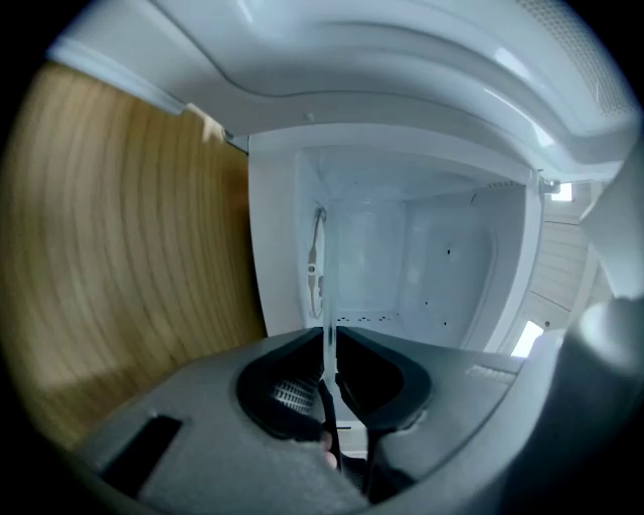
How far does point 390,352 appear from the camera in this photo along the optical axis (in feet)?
0.210

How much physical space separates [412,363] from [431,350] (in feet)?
0.052

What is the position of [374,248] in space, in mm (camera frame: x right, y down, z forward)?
(90, -12, 270)

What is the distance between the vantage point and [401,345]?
6.9cm

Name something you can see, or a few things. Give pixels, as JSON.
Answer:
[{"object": "clear glass turntable plate", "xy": [320, 263]}]

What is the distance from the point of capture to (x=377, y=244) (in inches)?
10.50

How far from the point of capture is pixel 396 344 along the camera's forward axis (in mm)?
71

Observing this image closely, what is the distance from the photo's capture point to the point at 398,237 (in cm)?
26.0

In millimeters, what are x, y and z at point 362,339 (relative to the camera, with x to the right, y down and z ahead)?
(21, 49, 80)

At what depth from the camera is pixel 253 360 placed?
58mm

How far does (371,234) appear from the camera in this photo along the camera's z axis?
25.8cm

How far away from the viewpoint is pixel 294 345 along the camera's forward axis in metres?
0.075
